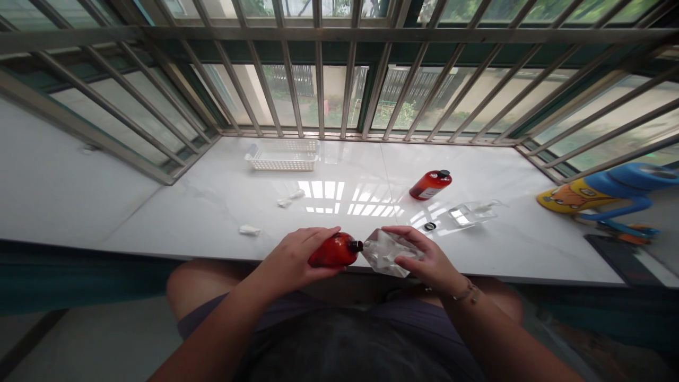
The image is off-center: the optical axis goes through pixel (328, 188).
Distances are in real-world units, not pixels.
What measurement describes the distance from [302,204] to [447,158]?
1.212 metres

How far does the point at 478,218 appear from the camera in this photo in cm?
45.6

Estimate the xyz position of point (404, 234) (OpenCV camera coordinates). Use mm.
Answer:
(141, 112, 303)

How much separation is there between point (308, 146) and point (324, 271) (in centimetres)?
58.7

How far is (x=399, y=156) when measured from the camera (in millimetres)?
849

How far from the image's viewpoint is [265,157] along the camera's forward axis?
0.719m

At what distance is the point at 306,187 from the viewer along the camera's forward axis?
1.336 metres

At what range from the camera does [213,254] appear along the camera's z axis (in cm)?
46.3

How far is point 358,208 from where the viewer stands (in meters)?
2.085

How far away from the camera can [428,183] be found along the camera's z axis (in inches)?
18.95

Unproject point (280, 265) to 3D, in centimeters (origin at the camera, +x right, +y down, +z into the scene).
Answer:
(-7.6, 15.7, 25.4)

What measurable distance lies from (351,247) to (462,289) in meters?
0.183

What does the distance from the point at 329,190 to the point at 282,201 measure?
746mm

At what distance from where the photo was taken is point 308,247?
0.266m

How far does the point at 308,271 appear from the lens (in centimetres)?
26.4

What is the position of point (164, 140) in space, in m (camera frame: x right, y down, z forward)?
(-1.287, -0.503, 1.282)

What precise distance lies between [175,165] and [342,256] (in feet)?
2.532
